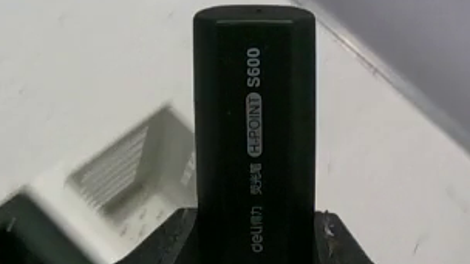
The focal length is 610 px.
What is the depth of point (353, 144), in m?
0.55
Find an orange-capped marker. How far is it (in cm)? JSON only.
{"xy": [254, 51], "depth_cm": 11.7}
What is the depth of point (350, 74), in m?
0.59
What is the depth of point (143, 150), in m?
0.38
